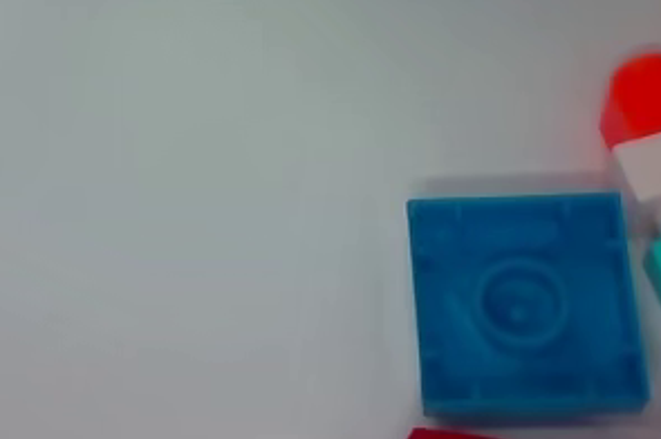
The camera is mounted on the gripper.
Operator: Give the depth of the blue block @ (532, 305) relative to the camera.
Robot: About 20.3 cm.
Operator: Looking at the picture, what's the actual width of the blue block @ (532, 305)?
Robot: Around 3.2 cm, I'd say.
